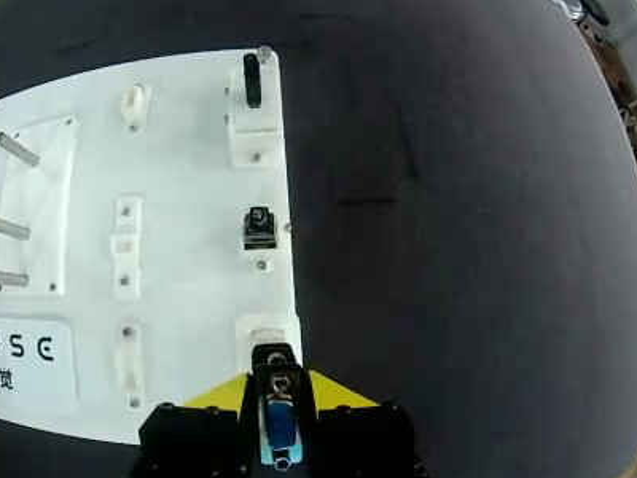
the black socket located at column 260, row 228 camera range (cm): 16.2
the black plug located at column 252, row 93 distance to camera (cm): 16.3
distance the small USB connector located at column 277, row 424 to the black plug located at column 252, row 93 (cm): 15.3
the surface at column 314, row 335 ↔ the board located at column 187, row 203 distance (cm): 10.5
